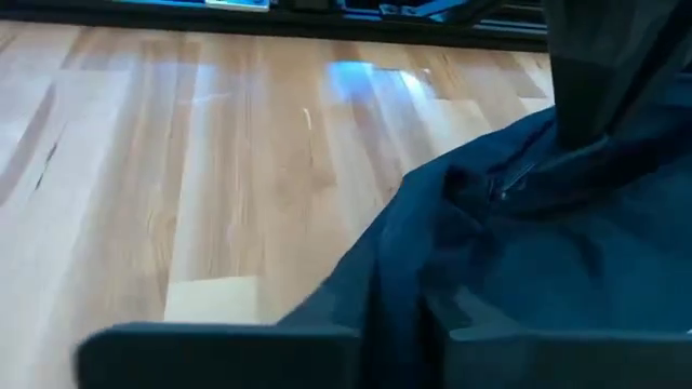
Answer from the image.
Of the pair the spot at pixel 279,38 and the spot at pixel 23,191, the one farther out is the spot at pixel 279,38.
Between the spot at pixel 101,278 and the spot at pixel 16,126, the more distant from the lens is the spot at pixel 16,126.
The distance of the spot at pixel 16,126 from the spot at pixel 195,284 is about 153 millimetres.
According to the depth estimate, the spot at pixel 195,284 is 166 millimetres from the camera.
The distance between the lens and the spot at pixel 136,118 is 223 millimetres.
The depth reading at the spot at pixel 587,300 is 175 millimetres.
